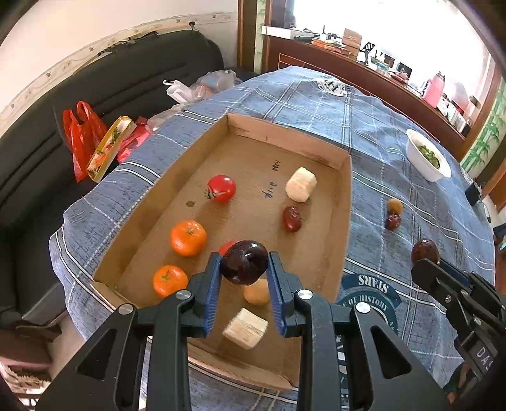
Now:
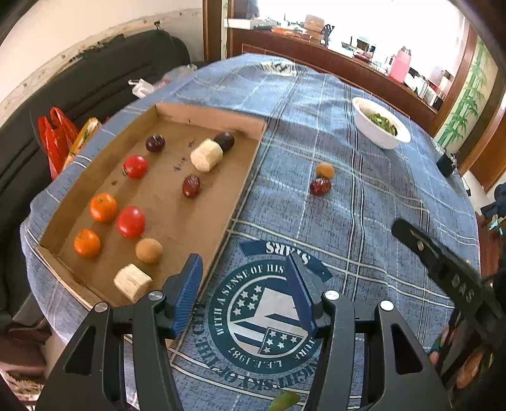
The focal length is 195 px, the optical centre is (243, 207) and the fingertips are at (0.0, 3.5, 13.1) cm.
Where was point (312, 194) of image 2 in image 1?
[386, 229]
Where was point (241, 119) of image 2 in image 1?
[322, 146]
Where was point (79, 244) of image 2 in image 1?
[163, 285]
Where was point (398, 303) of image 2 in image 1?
[440, 321]
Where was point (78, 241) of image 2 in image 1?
[162, 281]
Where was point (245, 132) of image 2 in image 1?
[326, 160]
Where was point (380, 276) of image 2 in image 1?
[431, 299]
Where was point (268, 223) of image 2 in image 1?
[359, 258]
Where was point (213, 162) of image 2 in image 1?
[310, 193]
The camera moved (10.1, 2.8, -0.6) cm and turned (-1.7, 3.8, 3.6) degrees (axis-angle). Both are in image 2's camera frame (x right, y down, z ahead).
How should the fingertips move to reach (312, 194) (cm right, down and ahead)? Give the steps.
Same point in image 1: (386, 229)
Lens distortion: too large to triangulate
Estimated depth ≈ 24.3 cm
Right of the camera ≈ 9.0 cm
Down from the camera ≈ -1.6 cm
From the fingertips = (right, down, depth) - fingertips = (9.0, -1.6, 24.3) - (0.0, 3.5, 13.1) = (9.0, -5.1, 11.2) cm
Would the fingertips close on that exact spot? no
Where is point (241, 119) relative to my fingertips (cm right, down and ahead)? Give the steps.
Same point in image 1: (322, 146)
Lens distortion: too large to triangulate
Estimated depth ≈ 27.4 cm
Right of the camera ≈ -0.3 cm
Down from the camera ≈ -13.2 cm
From the fingertips = (right, down, depth) - fingertips = (-0.3, -13.2, 27.4) - (0.0, 3.5, 13.1) = (-0.3, -16.7, 14.3) cm
Would the fingertips close on that exact spot? no
